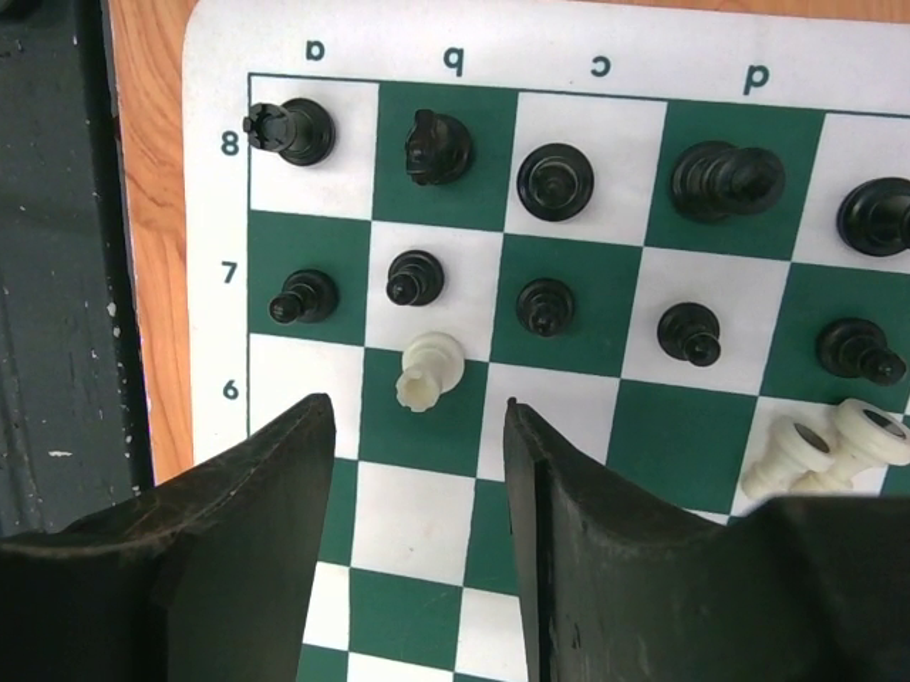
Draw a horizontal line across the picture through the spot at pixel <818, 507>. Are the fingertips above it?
yes
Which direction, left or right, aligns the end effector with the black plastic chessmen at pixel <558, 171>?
right
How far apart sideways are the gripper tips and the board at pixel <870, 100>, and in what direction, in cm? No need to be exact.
right 11 centimetres
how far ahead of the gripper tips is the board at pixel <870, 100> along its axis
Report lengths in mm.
54 millimetres
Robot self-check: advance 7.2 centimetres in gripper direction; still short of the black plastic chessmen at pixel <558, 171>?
no
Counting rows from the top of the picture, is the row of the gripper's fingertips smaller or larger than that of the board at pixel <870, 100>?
larger
